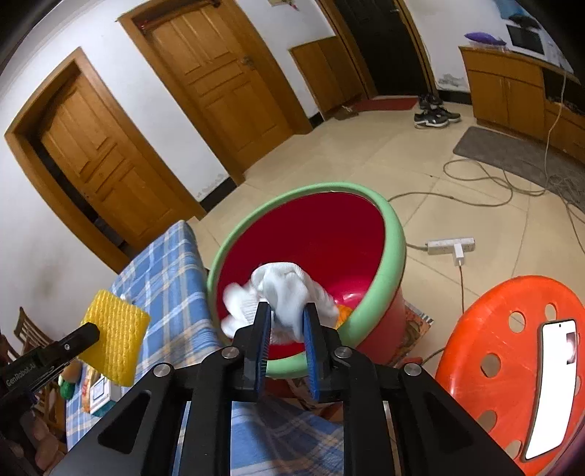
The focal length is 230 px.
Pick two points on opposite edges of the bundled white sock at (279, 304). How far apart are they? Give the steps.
Actual size ~ 4.8 cm
Endpoints: (279, 262), (279, 343)
Size in the image = 343 - 262 = 81 px
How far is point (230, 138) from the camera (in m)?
1.89
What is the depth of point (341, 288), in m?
0.44
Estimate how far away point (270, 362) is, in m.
0.17
